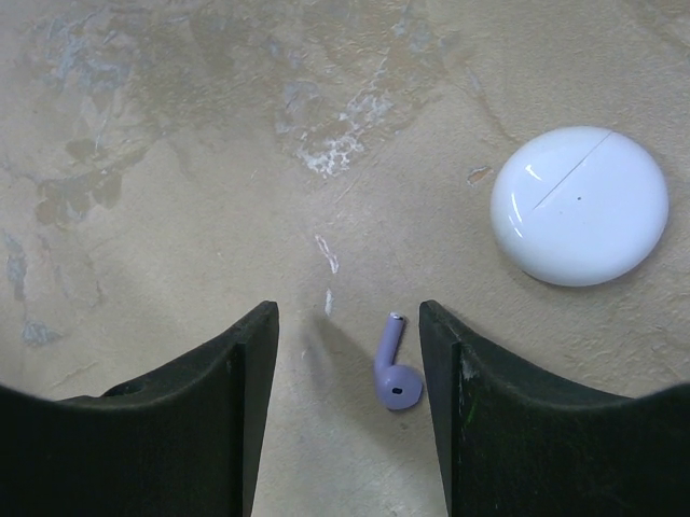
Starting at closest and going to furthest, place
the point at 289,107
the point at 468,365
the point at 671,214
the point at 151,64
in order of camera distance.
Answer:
the point at 468,365 → the point at 671,214 → the point at 289,107 → the point at 151,64

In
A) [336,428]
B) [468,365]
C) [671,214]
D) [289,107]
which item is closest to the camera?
[468,365]

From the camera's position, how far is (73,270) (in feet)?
0.686

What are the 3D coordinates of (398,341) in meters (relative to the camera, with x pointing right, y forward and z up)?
(0.017, 0.156, -0.028)

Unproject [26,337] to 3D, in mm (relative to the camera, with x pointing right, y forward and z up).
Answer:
(-168, 215, -38)

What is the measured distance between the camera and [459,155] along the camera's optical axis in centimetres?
15.6

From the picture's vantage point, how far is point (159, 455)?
0.190 ft

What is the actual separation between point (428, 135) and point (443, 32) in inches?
1.62

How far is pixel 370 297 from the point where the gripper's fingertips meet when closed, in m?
0.014

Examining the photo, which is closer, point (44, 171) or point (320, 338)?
point (320, 338)

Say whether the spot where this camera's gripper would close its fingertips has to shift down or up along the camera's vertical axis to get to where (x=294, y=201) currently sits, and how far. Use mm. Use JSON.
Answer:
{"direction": "up", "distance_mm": 41}

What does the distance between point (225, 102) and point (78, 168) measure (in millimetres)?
91

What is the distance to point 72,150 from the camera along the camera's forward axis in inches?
8.58

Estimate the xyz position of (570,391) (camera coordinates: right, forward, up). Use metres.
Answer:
(0.037, 0.071, -0.022)

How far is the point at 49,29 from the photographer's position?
0.233 metres

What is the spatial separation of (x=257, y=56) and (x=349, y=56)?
0.044 metres

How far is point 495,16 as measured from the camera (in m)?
0.157

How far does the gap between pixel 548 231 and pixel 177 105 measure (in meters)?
0.172

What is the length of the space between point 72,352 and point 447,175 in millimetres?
194

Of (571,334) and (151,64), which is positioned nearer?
(571,334)

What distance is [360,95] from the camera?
6.71 inches

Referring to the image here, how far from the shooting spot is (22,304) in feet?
0.716

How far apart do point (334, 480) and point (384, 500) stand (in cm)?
2.0

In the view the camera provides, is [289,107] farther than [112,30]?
No

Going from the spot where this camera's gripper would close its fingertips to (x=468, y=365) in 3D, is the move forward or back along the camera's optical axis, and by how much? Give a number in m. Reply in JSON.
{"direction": "back", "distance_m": 0.060}

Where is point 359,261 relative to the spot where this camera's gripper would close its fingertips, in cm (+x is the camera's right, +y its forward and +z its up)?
(0.4, 1.4, 1.7)

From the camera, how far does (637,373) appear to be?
0.432 ft
